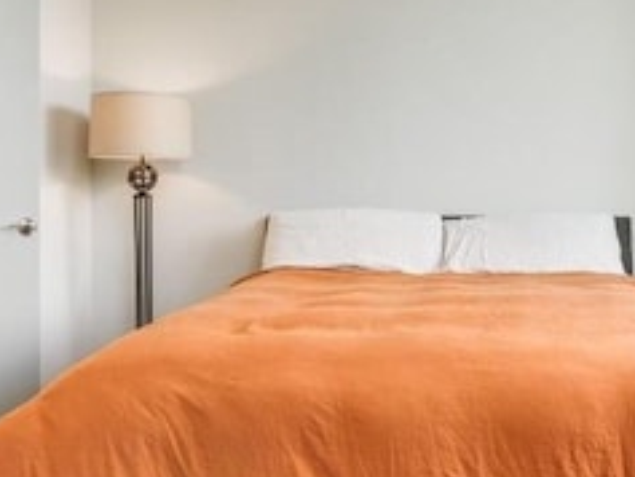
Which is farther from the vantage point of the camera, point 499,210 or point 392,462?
point 499,210

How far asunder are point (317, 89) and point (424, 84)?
522 mm

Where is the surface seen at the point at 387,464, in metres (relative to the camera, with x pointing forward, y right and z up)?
(1.54, 0.15, -0.45)

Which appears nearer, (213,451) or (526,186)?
(213,451)

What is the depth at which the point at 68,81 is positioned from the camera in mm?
3638

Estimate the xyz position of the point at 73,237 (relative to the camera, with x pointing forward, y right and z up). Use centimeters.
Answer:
(372, -112, 1)

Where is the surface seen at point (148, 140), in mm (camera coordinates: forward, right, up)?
(3405, -721, 434)

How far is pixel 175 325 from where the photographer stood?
204 centimetres

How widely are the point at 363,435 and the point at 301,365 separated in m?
0.20

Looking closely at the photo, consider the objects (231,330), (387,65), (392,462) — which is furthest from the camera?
(387,65)

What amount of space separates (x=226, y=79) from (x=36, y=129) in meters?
0.94

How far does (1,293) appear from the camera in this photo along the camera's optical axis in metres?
3.06

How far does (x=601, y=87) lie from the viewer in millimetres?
3474

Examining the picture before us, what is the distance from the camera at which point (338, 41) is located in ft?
12.0

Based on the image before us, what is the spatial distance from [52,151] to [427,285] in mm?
1854

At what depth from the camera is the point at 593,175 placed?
351 cm

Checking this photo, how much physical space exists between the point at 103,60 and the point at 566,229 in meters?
2.38

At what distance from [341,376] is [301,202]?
2166 millimetres

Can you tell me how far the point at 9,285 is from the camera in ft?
10.1

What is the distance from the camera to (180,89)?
3.80 metres

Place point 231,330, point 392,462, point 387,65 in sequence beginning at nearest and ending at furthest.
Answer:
1. point 392,462
2. point 231,330
3. point 387,65

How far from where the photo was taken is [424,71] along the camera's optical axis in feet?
11.8

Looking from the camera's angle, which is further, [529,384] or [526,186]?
[526,186]
